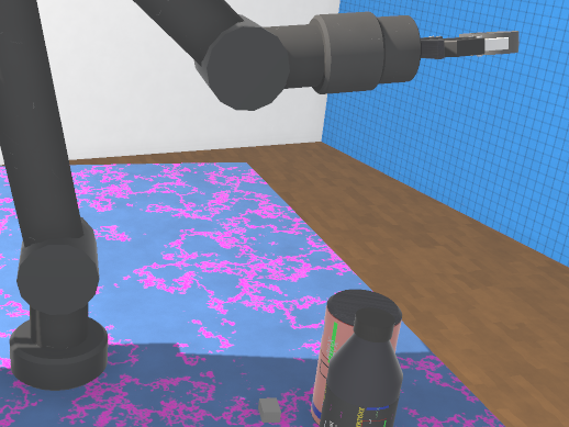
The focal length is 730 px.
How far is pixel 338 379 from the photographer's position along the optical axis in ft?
1.840

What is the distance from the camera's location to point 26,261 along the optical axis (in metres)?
0.623

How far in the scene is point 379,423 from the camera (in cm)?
56.6

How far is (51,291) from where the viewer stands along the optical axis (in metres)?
0.639

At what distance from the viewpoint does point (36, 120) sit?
59.3cm

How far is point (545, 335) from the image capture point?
2496mm

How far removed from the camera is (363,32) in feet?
2.090

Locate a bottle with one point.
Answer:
[359,400]

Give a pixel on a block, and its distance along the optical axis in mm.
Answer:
[269,411], 668 mm

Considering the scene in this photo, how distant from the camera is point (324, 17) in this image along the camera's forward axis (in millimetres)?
643
